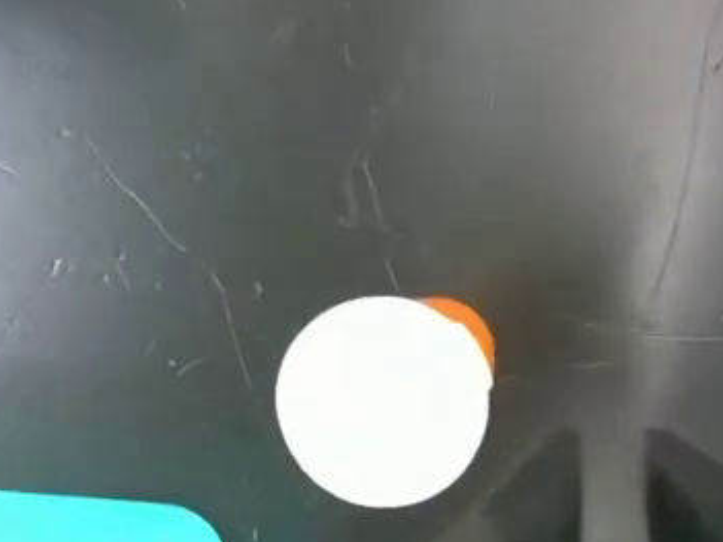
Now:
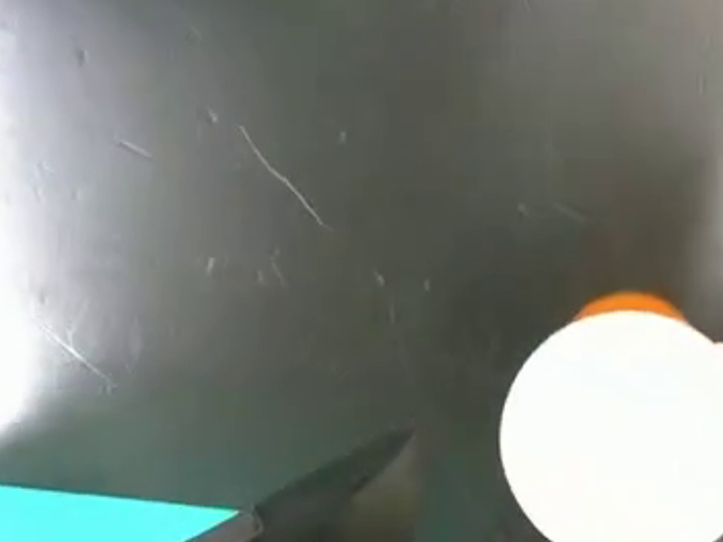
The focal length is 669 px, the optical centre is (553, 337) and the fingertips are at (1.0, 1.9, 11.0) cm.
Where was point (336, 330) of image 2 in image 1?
[175, 328]
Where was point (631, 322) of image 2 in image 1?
[380, 305]
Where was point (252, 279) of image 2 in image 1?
[97, 281]
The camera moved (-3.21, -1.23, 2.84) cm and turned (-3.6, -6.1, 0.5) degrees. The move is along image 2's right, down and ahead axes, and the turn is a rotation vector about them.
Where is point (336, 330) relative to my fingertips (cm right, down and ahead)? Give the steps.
Match in image 1: (175, 328)
Lens distortion: small
Without the rotation = (175, 328) rotated by (3.6, 6.1, -0.5) degrees = (263, 290)
Parallax in x = 263 − 336 = -73 px
Pixels from centre = 263 − 553 = -290 px
Depth = (focal length × move right − pixels from centre × move ahead) / parallax = (669 × (-3.21) − (-290) × 2.84) / (-73) = (-2147.49 − (-823.6)) / (-73) = -1323.89 / (-73) = 18.1 cm
Right of the camera = (x − centre x) × depth / focal length = (336 − 553) × 18.1 / 669 = -5.9 cm
Down from the camera = (y − centre y) × depth / focal length = (330 − 337) × 18.1 / 669 = -0.2 cm
Offset = (right, down, depth) − fingertips = (-5.9, -0.2, 18.1) − (1.0, 1.9, 11.0) = (-6.9, -2.1, 7.1) cm
Between the fingers? no
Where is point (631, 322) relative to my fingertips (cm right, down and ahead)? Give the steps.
Match in image 1: (380, 305)
Lens distortion: small
Without the rotation = (380, 305) rotated by (3.6, 6.1, -0.5) degrees = (453, 265)
Parallax in x = 453 − 631 = -178 px
Pixels from centre = 453 − 553 = -100 px
Depth = (focal length × move right − pixels from centre × move ahead) / parallax = (669 × (-3.21) − (-100) × 2.84) / (-178) = (-2147.49 − (-284)) / (-178) = -1863.49 / (-178) = 10.5 cm
Right of the camera = (x − centre x) × depth / focal length = (631 − 553) × 10.5 / 669 = 1.2 cm
Down from the camera = (y − centre y) × depth / focal length = (322 − 337) × 10.5 / 669 = -0.2 cm
Offset = (right, down, depth) − fingertips = (1.2, -0.2, 10.5) − (1.0, 1.9, 11.0) = (0.2, -2.1, -0.5) cm
Between the fingers? no
